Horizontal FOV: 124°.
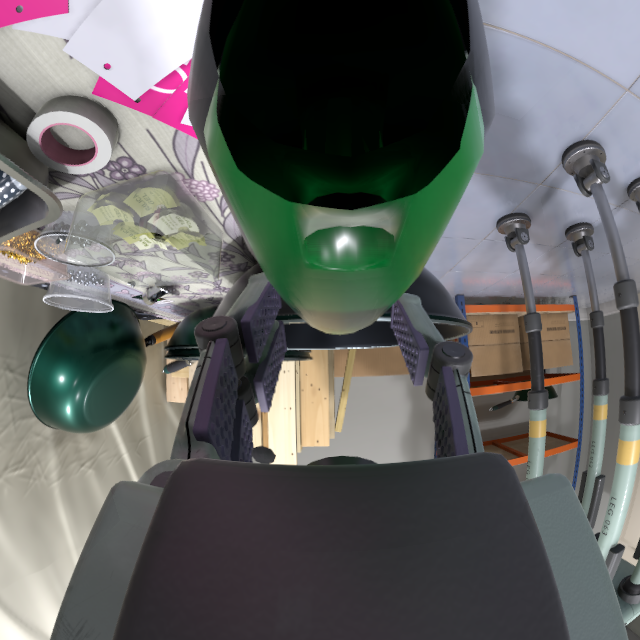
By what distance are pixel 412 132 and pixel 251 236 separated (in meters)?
0.019

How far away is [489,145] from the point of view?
37.9cm

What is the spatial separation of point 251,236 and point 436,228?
17 mm

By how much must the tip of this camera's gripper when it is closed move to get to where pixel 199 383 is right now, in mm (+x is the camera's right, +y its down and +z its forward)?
(-38, 12, -63)

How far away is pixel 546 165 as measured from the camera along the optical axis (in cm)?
39.0

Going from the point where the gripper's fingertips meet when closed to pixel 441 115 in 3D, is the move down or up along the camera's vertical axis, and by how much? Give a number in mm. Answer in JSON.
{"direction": "up", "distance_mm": 17}

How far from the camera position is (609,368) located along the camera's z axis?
147.1cm

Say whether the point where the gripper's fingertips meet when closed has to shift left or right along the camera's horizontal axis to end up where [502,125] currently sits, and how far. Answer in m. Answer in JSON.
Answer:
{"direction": "right", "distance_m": 0.275}

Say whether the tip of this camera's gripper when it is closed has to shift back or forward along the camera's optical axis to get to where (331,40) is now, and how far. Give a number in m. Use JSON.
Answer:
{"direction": "back", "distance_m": 0.117}

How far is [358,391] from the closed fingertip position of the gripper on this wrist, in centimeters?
173.2

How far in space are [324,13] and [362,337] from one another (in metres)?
0.495

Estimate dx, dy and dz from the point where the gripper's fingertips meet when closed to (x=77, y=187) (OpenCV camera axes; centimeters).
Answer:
(-18.5, -10.1, 1.7)

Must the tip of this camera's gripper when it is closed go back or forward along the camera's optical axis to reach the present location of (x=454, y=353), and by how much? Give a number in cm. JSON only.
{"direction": "back", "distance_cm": 3.9}

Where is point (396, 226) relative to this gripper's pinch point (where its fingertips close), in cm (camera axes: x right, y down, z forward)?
(-0.2, -1.1, -11.1)

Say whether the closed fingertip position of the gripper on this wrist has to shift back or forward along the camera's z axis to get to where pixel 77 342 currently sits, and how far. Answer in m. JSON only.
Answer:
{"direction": "forward", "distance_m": 0.241}

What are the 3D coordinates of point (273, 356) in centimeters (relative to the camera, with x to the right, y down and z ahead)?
(-2.0, 1.6, 12.7)

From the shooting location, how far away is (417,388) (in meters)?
1.772

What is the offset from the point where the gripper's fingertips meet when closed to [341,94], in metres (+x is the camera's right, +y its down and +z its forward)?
(-0.006, -0.025, -0.111)

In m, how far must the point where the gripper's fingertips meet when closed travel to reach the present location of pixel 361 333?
0.371

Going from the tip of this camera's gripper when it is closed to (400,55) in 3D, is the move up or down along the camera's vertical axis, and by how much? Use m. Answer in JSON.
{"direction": "up", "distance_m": 0.025}
